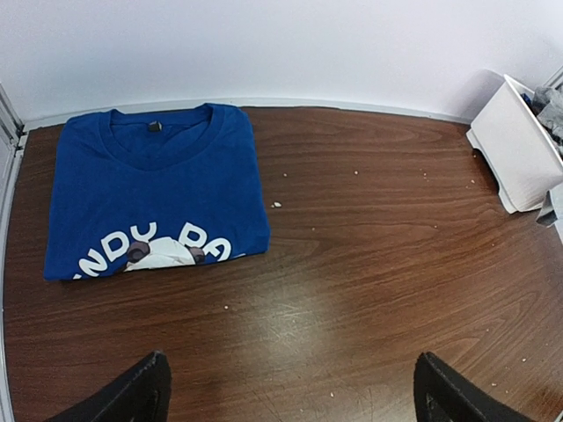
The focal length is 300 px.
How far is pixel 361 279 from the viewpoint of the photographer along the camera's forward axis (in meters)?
0.357

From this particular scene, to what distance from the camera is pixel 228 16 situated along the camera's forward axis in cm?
31.1

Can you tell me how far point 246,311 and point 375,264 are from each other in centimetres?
17.5

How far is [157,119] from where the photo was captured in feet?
1.137

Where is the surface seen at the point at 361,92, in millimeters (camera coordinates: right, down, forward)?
(131, -231, 493)

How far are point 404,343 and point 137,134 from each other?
0.430 meters

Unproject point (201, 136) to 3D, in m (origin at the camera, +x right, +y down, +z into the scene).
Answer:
(-0.111, -0.106, 0.356)

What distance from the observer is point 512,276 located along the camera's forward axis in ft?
1.433

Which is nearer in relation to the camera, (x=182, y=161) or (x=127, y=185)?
(x=127, y=185)

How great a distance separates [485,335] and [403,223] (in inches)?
8.94

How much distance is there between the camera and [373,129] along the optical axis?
1.597 feet

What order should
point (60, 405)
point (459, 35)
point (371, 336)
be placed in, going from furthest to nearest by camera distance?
point (459, 35) → point (371, 336) → point (60, 405)

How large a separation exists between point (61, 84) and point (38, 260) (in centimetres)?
25.0

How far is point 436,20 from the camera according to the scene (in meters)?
0.361

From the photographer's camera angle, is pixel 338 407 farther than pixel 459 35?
No

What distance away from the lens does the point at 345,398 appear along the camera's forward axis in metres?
0.287

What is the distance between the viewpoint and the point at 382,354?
320 millimetres

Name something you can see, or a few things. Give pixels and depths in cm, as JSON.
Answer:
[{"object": "folded blue printed T-shirt", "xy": [155, 189], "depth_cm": 31.2}]
